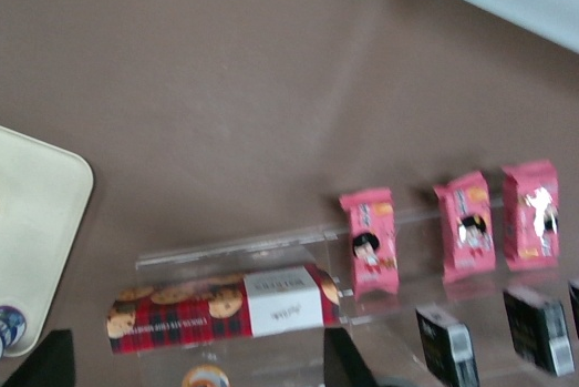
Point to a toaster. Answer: I can't answer that: there isn't a toaster in the photo.
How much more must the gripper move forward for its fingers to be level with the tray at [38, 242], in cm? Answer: The tray at [38, 242]: 36.9 centimeters.
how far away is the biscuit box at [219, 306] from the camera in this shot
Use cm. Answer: About 43.1 centimeters.
